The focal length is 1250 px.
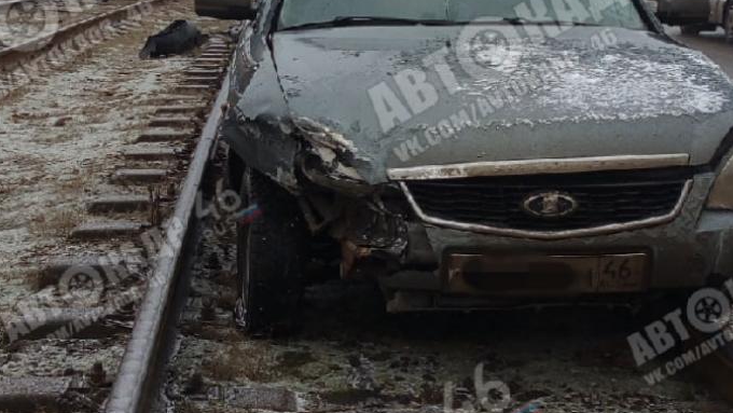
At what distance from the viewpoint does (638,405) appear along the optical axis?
409 centimetres

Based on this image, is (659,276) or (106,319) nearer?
(659,276)

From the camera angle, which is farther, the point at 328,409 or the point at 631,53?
the point at 631,53

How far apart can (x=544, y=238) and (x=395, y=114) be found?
2.07 feet

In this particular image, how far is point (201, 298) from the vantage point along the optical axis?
517cm

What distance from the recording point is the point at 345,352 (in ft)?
15.0

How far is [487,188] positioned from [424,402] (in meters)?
0.74

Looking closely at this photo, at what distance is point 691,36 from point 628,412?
24.7 m

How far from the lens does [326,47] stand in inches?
190

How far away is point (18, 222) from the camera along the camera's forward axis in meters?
6.62

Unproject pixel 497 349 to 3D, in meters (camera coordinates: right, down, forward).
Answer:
(0.49, 0.53, 4.63)

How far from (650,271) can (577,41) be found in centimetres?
135

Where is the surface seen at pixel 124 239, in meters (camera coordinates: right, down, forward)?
(-1.14, 0.16, 6.04)

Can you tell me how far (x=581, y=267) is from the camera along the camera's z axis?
387 cm

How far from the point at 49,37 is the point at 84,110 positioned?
586cm

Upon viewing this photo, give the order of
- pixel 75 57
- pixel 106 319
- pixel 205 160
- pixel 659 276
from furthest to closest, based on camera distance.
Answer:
pixel 75 57, pixel 205 160, pixel 106 319, pixel 659 276

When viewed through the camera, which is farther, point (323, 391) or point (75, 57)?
point (75, 57)

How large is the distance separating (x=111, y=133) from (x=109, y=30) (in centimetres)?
1096

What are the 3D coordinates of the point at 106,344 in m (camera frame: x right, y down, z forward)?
(-0.92, 0.49, 4.51)

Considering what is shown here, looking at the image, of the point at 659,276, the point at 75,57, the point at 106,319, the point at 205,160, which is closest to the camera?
the point at 659,276

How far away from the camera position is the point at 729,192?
3957mm

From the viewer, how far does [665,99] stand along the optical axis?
13.6ft

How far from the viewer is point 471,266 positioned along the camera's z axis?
12.7 feet
